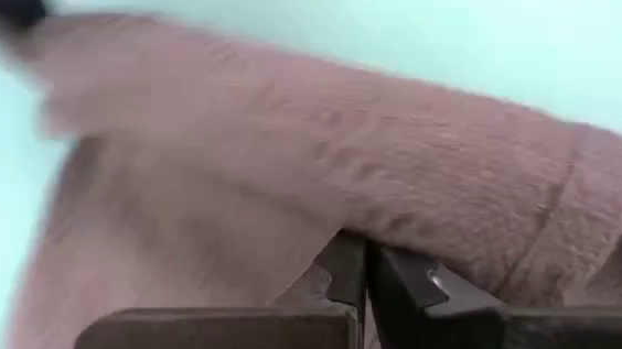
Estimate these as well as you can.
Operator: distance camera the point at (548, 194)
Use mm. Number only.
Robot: 83
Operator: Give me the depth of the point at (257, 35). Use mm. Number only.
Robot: 195
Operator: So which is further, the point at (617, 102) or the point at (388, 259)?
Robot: point at (617, 102)
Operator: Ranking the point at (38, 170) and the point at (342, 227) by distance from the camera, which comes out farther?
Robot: point at (38, 170)
